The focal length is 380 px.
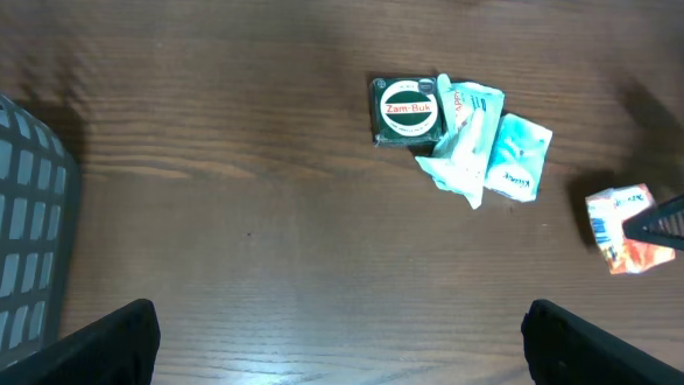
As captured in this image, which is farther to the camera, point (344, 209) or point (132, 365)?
point (344, 209)

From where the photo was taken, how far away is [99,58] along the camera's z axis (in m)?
0.362

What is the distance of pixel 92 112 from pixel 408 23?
33.0 cm

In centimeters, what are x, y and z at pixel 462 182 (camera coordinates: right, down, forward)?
(11.2, -0.9, 35.5)

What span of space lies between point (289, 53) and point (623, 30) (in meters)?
0.385

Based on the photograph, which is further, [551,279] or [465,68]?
[465,68]

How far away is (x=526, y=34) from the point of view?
1.373 feet

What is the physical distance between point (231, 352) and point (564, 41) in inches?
18.75

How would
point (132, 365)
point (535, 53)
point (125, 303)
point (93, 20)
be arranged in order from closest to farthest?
point (132, 365), point (125, 303), point (93, 20), point (535, 53)

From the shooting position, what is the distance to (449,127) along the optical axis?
35.9cm

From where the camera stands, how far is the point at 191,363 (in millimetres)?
331

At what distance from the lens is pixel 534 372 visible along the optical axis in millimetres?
91

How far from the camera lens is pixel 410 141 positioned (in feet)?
1.185

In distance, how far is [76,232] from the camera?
0.336 m

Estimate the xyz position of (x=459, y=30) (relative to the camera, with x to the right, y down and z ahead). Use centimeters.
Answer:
(12.8, -17.6, 41.0)

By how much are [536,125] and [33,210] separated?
0.431 m

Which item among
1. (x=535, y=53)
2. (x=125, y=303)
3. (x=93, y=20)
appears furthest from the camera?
(x=535, y=53)

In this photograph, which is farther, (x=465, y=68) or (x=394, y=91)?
(x=465, y=68)

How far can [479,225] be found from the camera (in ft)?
1.244

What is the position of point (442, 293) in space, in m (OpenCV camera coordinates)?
(0.096, 0.097, 0.365)

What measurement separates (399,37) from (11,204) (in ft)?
1.184

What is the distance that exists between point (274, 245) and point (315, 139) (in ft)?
0.361

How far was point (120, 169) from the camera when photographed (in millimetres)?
348
